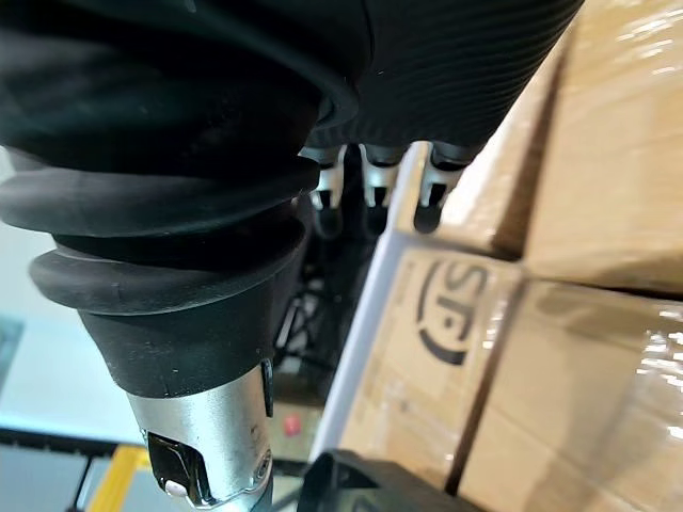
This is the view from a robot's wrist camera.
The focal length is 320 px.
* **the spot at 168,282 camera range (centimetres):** 5.1
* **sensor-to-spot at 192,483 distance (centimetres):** 7.4
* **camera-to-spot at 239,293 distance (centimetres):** 6.2
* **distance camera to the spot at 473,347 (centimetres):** 22.7
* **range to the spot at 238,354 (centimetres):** 6.9
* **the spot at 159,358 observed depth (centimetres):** 6.2
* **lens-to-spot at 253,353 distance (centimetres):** 7.2
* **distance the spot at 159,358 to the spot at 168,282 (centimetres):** 2.0
